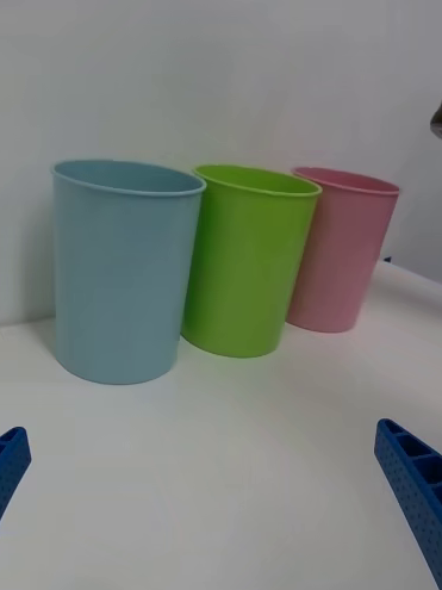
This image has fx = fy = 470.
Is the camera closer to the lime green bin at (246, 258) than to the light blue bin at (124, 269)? no
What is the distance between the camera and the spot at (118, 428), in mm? It's roughly 442 mm from the lens.
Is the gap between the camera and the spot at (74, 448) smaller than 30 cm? no
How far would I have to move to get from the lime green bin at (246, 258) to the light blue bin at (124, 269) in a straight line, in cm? Estimated: 15.0 cm.
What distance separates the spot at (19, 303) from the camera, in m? It's roughly 0.585 m from the lens.
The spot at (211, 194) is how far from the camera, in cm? The camera is 52.3 cm from the spot at (211, 194).
